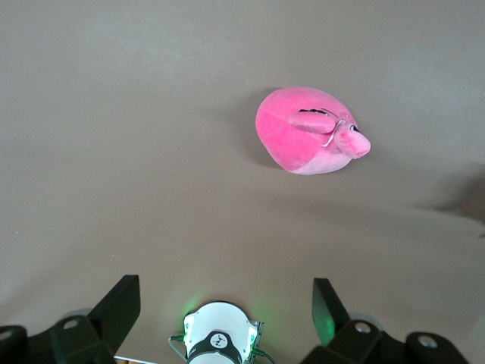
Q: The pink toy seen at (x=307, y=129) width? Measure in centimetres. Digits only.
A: 14.6
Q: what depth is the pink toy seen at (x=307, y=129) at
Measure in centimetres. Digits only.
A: 41.9
